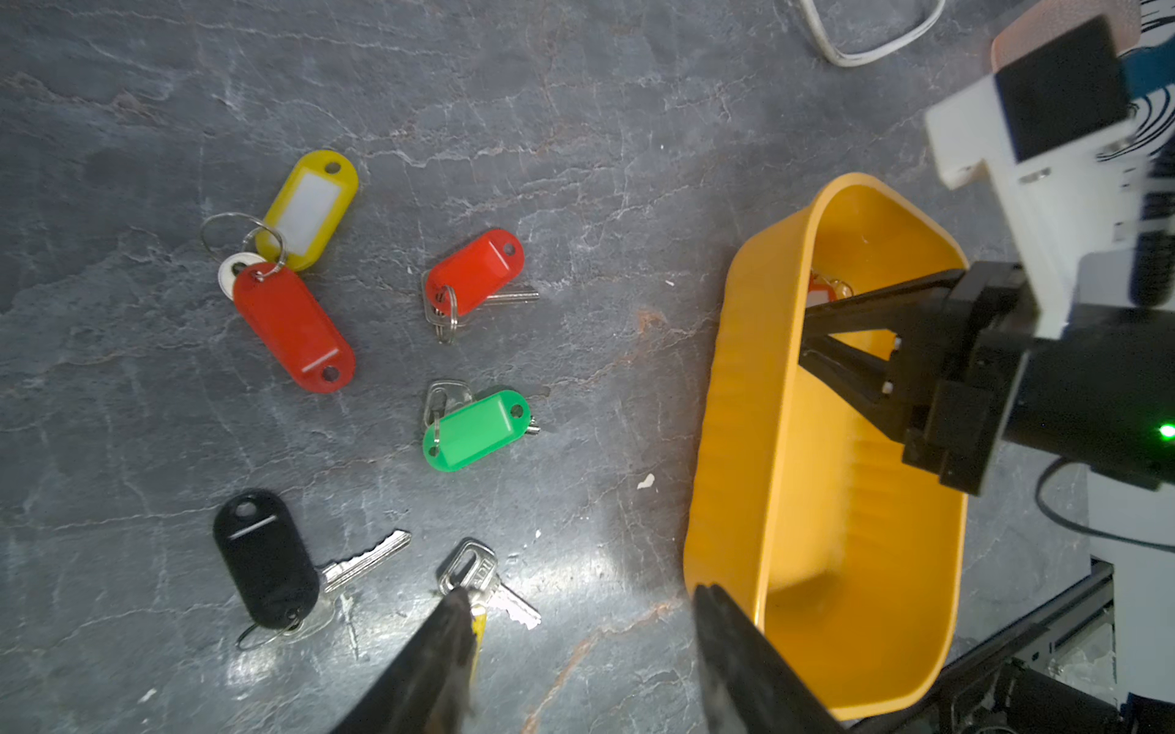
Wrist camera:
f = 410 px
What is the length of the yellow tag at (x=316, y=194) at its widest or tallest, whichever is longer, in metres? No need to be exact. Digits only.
0.04
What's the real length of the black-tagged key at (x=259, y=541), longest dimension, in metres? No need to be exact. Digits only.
0.05
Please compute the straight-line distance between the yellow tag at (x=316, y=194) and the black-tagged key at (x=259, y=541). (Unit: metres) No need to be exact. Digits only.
0.12
